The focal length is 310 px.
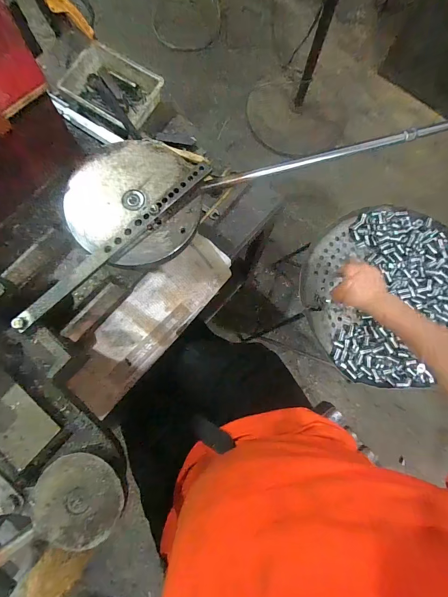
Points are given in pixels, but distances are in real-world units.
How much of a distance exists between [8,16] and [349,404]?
147.5 centimetres

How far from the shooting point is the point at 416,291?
0.655 metres

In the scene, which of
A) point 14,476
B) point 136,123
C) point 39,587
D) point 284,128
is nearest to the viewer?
point 14,476

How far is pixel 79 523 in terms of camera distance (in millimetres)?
341

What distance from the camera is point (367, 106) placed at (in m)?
1.649

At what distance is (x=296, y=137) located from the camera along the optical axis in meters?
1.477

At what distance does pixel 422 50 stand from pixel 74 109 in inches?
69.94

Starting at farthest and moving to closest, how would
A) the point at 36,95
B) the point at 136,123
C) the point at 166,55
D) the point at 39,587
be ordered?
the point at 166,55 → the point at 39,587 → the point at 136,123 → the point at 36,95

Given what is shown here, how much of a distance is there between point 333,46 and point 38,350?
7.212ft

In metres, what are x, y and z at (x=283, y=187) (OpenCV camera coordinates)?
(0.294, -0.544, 1.498)

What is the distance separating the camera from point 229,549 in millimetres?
237

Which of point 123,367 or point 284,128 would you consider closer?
point 123,367

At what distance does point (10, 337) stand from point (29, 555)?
1.447 feet

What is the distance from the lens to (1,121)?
421 mm

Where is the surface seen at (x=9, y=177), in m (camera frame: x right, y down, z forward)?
(-0.384, -0.218, 0.547)

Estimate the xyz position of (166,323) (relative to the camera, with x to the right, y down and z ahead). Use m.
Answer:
(-0.101, 0.045, 0.536)

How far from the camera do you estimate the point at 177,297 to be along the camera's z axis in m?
0.532

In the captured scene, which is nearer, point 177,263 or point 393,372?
point 177,263

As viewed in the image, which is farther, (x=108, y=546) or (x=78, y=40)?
(x=108, y=546)

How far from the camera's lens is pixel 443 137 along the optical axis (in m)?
1.480

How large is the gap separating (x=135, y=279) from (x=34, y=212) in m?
0.299

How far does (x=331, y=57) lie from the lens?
177.0 centimetres

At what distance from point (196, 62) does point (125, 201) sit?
157.4cm
